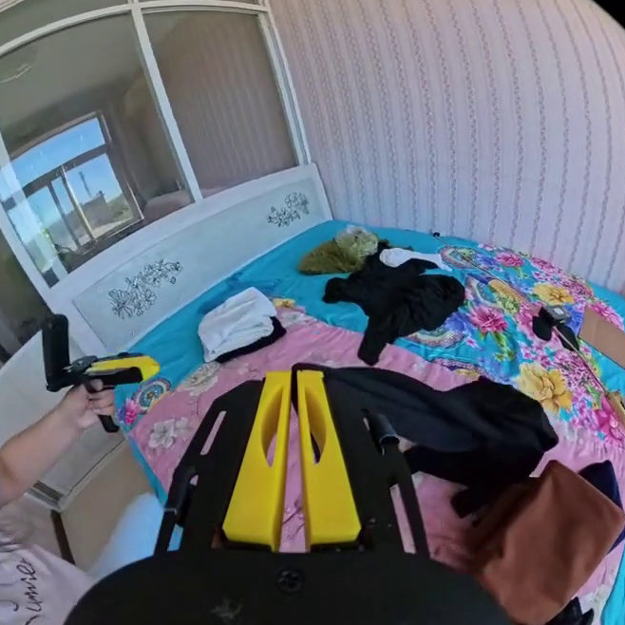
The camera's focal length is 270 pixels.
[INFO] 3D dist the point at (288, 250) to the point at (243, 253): 0.3 metres
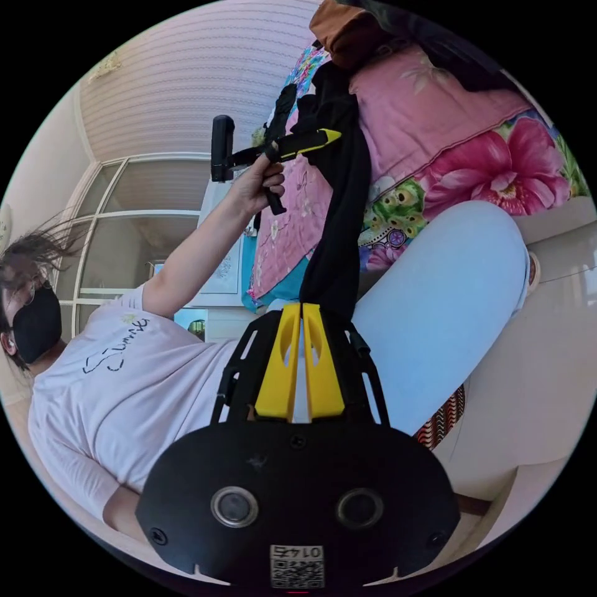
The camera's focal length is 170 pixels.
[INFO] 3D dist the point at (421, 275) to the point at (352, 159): 0.2 metres
